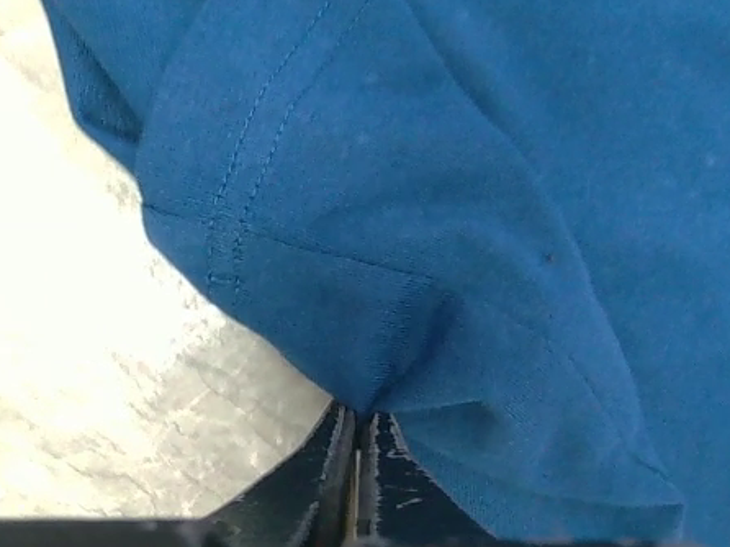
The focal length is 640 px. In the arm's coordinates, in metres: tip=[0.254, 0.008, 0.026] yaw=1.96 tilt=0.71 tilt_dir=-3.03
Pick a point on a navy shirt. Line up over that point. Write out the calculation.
Navy shirt: pixel (563, 203)
Going straight down, the gripper lands at: (351, 394)
Offset right in the image ≈ 0.055 m
Offset up in the image ≈ 0.049 m
Image right, in the arm's axes = (cos(yaw), sin(yaw)) = (cos(1.96), sin(1.96)) = (-0.379, 0.925)
Image up, in the arm's axes = (-sin(yaw), cos(yaw)) = (-0.925, -0.379)
Move = offset right * image right + offset up * image up = 0.055 * (-0.379, 0.925) + 0.049 * (-0.925, -0.379) = (-0.066, 0.032) m
New position = tip + move = (0.254, 0.008) + (-0.066, 0.032) = (0.188, 0.040) m
Length of the move = sqrt((-0.066)^2 + 0.032^2) = 0.073 m
Lined up to begin with (within 0.02 m)? 0.073 >= 0.02, so no
